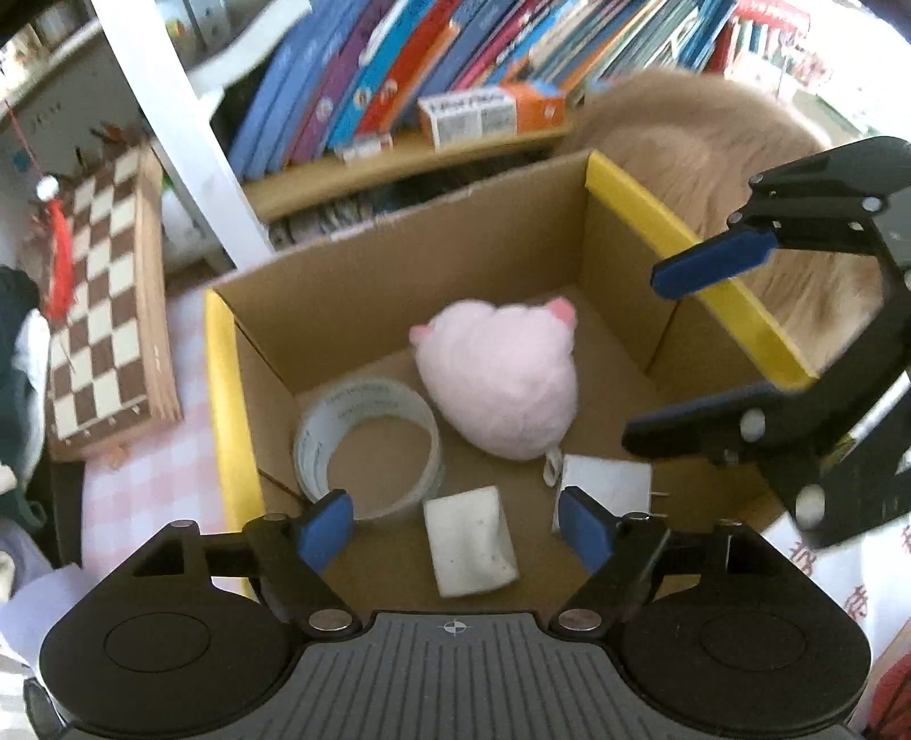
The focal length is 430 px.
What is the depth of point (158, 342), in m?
0.279
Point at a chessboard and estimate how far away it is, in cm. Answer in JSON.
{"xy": [103, 302], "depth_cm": 25.5}
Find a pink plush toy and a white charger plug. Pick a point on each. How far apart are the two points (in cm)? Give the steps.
Pink plush toy: at (501, 382), depth ≈ 19.9 cm
White charger plug: at (607, 481), depth ≈ 21.7 cm
Offset in the image plane ≈ 8.0 cm
Depth offset = 21.7 - 19.9 = 1.8 cm
Distance = sqrt(offset in the image plane^2 + depth offset^2) = sqrt(8.0^2 + 1.8^2) = 8.2 cm
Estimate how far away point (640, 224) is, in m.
0.206
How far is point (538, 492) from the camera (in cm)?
24.2
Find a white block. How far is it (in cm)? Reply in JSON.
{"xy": [470, 541], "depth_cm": 20.8}
